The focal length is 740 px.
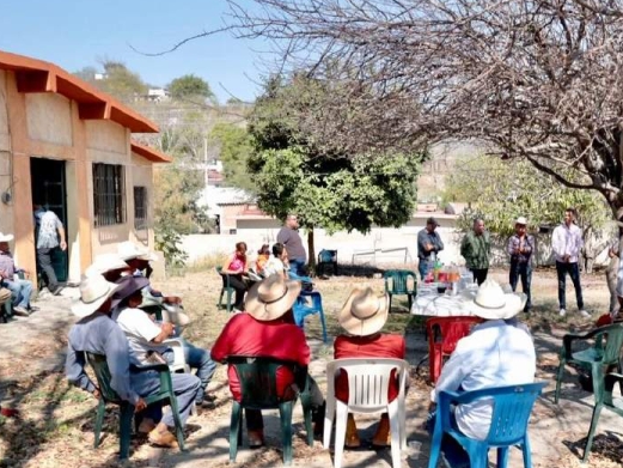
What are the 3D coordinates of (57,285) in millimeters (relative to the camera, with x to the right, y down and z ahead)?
(-4428, 920, 13399)

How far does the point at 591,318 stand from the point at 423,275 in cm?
274

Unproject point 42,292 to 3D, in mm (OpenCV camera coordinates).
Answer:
(-4649, 1035, 13270)

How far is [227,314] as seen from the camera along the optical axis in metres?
11.7

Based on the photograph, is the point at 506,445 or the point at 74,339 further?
the point at 74,339

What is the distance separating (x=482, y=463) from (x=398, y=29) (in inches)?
117

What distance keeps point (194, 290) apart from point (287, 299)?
405 inches

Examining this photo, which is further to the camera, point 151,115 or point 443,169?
point 151,115

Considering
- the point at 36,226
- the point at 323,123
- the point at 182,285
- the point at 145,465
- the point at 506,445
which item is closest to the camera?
the point at 506,445

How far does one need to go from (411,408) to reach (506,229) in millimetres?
16155

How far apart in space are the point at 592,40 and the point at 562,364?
2953mm

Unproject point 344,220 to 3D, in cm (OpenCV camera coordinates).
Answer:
(90, -34, 1952)

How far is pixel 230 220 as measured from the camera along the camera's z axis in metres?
46.9

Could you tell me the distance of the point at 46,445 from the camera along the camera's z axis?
5620 millimetres

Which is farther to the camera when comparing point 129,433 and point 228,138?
point 228,138

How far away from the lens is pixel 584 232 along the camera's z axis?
70.1 feet

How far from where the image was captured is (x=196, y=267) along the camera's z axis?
71.7ft

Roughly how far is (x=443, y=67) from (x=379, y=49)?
1.54 ft

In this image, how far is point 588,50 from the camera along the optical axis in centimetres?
453

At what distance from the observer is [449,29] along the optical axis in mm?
5106

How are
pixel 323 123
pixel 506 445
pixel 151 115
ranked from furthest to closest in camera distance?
pixel 151 115 > pixel 323 123 > pixel 506 445

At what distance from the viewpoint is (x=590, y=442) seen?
16.2 feet

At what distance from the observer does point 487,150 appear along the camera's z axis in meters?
7.04
